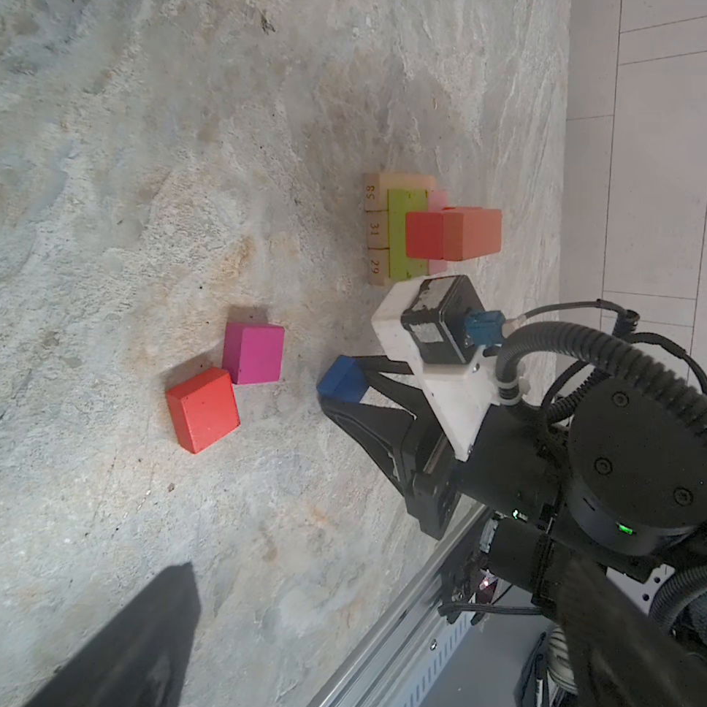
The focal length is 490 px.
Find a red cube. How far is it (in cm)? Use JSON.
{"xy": [202, 399], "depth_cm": 24.8}
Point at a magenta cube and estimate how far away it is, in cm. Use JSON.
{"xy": [251, 342], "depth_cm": 26.8}
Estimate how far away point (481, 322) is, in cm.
22.3
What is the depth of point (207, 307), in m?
0.261
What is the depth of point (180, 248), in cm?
24.5
